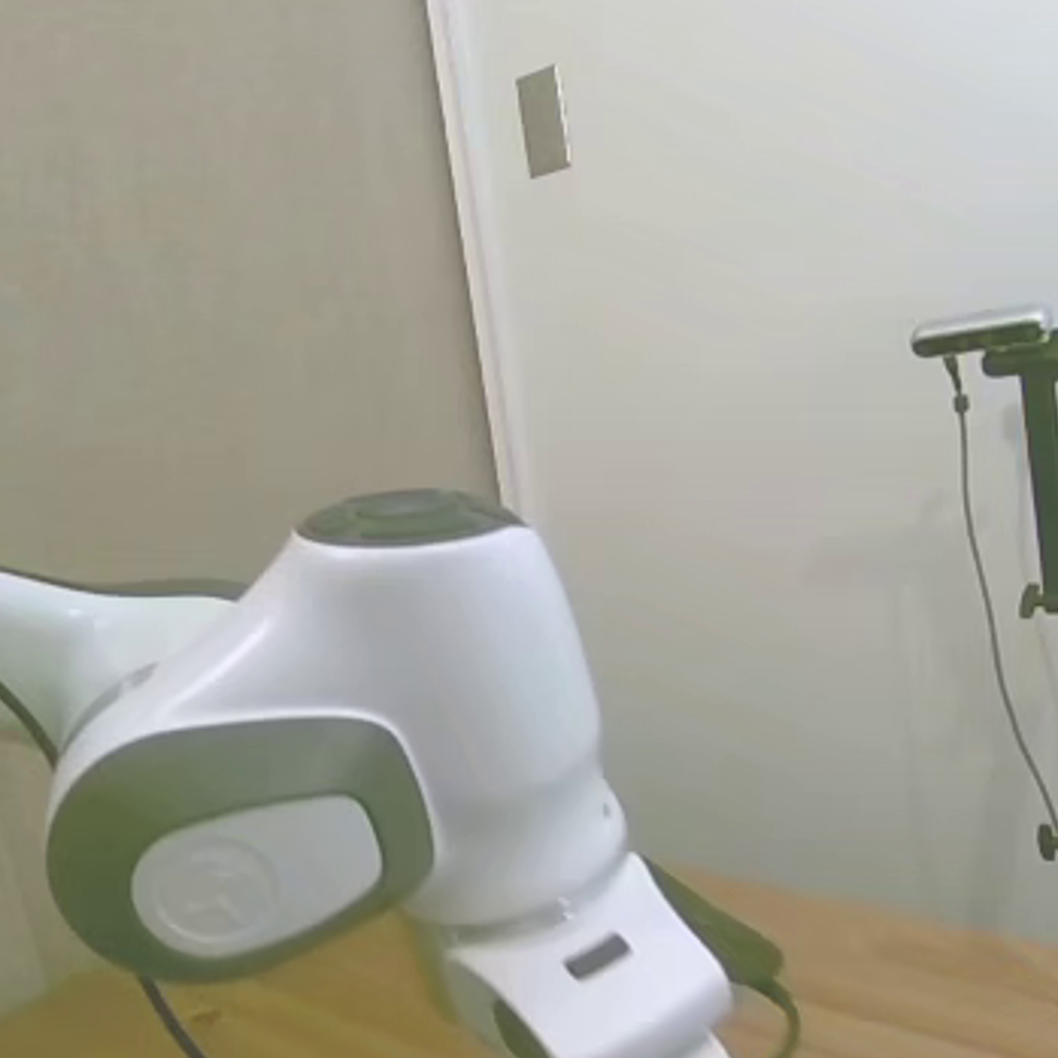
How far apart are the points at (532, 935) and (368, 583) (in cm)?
13.1
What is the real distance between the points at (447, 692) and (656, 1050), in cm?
13.6
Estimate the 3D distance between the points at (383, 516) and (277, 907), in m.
0.121
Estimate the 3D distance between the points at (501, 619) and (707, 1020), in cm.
15.1
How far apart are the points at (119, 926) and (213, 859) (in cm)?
3.7
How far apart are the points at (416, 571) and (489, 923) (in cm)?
12.4
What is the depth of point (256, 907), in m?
0.350
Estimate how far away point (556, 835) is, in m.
0.397
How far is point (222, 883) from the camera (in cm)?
34.5
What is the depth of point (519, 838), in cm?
39.2
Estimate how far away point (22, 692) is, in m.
0.429
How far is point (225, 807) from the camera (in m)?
0.337
